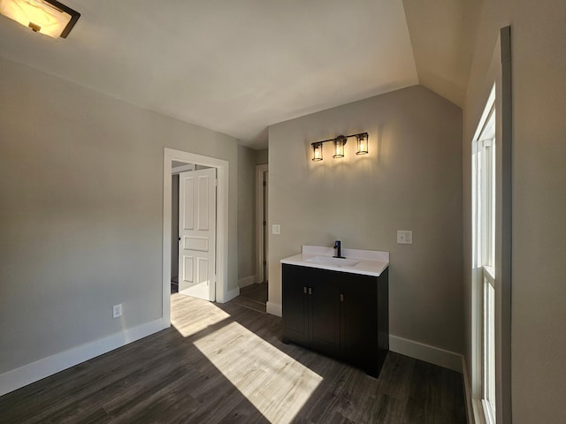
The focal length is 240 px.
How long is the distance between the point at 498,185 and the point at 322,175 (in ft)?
6.70

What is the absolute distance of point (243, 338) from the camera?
255 cm

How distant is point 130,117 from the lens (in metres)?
2.48

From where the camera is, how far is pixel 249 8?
136cm

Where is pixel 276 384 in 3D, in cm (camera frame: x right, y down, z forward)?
(-5, 136, 188)

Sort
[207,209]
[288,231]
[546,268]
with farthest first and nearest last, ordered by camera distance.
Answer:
[207,209] → [288,231] → [546,268]

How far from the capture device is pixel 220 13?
1.40 meters

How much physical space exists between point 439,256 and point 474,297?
28.3 inches

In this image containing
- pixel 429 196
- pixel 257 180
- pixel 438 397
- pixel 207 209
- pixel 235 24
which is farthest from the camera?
pixel 257 180

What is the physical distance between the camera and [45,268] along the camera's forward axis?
1959 mm

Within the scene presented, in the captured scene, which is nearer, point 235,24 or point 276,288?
point 235,24

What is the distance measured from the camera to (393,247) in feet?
7.64

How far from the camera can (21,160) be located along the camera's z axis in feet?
6.07

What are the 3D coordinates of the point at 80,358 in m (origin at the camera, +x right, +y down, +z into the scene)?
(-1.82, 1.31, 2.13)

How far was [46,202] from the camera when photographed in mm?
1962

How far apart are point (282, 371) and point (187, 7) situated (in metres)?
2.67

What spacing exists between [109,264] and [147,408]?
133 centimetres

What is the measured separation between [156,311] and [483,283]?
9.94ft

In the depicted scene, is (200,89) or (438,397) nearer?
(438,397)

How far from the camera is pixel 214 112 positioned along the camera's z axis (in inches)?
109

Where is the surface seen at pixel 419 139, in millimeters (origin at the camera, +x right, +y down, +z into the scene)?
(1263, -675, 2199)

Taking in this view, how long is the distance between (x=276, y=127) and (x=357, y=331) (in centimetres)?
252

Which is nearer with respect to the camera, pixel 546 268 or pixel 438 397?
pixel 546 268
